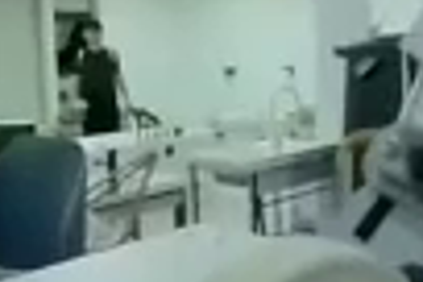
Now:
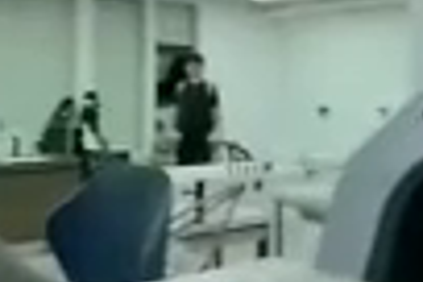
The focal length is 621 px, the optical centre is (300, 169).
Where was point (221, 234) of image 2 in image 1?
[137, 203]
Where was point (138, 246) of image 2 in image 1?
[56, 223]
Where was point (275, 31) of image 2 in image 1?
out of view
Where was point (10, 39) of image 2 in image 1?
out of view
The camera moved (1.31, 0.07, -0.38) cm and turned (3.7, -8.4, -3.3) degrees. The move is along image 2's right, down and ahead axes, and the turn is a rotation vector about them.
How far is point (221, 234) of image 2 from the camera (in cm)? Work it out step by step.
Match in image 1: (137, 203)
Lens distortion: small
Without the rotation = (137, 203) rotated by (-3.7, 8.4, 3.3) degrees = (228, 235)
Shift in x = 228 - 221 = 7 px, too small to triangulate
Estimated depth: about 224.4 cm
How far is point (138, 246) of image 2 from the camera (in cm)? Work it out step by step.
Match in image 1: (56, 223)
Lens distortion: too large to triangulate
Estimated depth: about 126.6 cm
